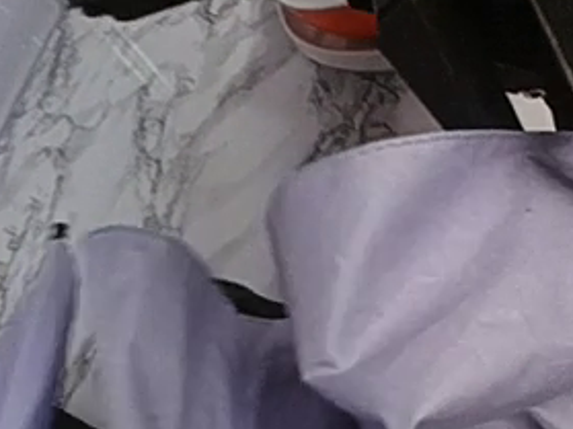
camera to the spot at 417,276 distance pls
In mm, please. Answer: approximately 110 millimetres
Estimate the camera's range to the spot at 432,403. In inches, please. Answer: approximately 4 inches
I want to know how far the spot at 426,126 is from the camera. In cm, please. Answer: approximately 37 centimetres
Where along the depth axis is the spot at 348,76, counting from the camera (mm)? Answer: approximately 422 millimetres
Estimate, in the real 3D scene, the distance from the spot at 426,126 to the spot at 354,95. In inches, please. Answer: approximately 2 inches
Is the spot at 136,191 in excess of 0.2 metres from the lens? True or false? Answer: true
